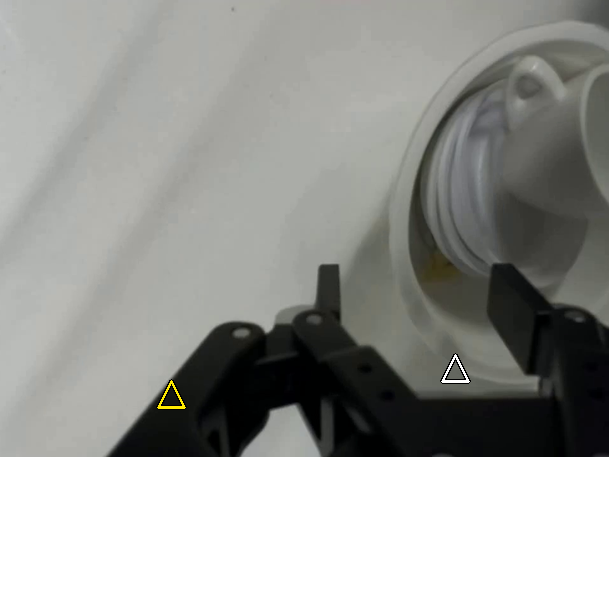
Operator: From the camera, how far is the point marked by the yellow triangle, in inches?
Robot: 3.8in
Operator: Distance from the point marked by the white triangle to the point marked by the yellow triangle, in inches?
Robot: 7.7in
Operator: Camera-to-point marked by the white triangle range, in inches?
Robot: 9.9in
